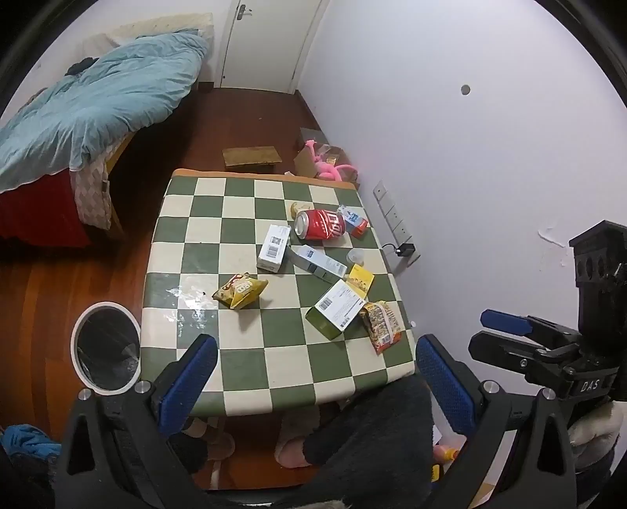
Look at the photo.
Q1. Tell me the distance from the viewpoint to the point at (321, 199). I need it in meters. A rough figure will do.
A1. 0.63 m.

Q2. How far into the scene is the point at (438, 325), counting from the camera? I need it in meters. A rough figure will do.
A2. 0.76 m.

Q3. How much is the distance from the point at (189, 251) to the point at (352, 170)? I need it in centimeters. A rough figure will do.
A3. 98 cm.

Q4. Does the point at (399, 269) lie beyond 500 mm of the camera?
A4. Yes.

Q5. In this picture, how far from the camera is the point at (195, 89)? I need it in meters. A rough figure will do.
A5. 1.69 m.

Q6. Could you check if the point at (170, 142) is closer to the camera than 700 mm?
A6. No.

